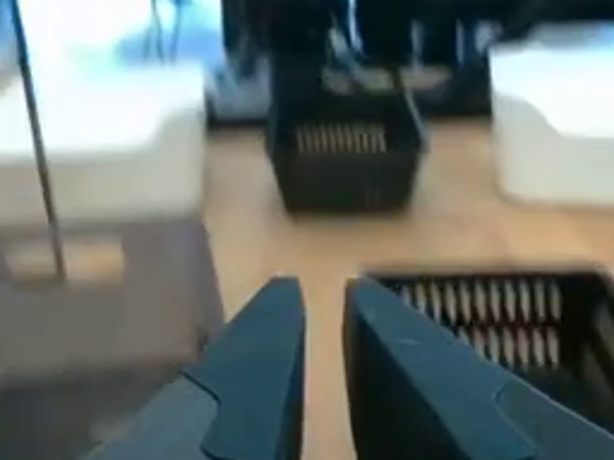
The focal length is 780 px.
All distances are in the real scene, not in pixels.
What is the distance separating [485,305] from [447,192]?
216 mm

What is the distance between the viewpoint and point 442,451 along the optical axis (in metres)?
0.070

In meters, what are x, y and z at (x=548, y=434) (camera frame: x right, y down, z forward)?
(0.020, 0.017, 0.067)

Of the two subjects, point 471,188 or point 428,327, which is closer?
point 428,327

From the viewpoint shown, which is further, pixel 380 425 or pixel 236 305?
pixel 236 305

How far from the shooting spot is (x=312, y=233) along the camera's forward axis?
1.752ft

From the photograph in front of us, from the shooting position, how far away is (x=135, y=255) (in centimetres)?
50.7

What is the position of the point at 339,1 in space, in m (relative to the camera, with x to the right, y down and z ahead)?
(0.028, -0.207, 0.695)

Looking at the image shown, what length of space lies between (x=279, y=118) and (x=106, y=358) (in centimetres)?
30.9

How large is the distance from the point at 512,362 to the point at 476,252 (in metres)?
0.123

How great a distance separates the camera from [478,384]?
76mm

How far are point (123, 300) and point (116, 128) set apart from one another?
218 millimetres

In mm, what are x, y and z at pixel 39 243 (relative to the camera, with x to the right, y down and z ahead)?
(-186, 9, 527)

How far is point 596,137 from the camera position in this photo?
1.757ft

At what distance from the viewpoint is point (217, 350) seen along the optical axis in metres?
0.084

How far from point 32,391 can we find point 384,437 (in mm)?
336

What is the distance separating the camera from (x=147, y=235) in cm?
53.1

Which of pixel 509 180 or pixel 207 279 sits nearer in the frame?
pixel 207 279

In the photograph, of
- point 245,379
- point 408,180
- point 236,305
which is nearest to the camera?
point 245,379

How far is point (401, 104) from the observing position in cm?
64.4

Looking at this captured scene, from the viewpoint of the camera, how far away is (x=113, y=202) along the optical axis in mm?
557

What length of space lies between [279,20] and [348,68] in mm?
83

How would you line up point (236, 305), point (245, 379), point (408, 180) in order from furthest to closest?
point (408, 180), point (236, 305), point (245, 379)
